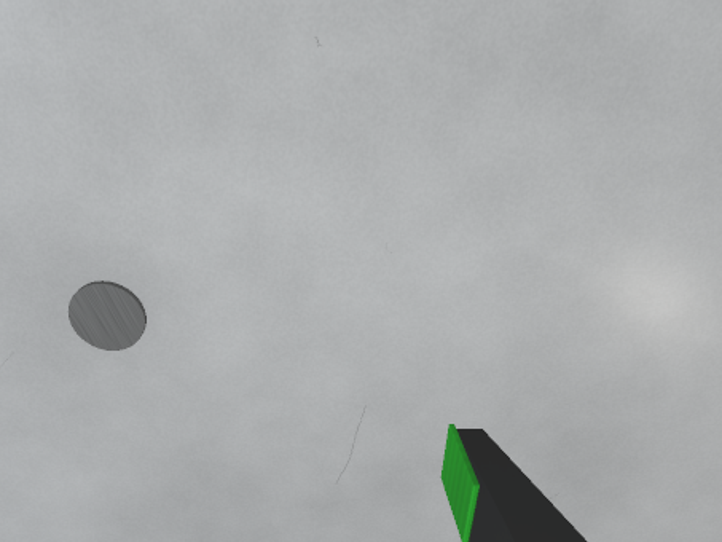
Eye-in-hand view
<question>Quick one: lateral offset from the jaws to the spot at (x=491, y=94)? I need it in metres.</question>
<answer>0.061 metres right</answer>
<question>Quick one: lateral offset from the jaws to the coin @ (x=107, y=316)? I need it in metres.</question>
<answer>0.026 metres left</answer>
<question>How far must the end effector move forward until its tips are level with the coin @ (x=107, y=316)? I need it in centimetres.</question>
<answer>3.5 centimetres</answer>
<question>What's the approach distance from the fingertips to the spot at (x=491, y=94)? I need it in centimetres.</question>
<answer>3.6 centimetres</answer>
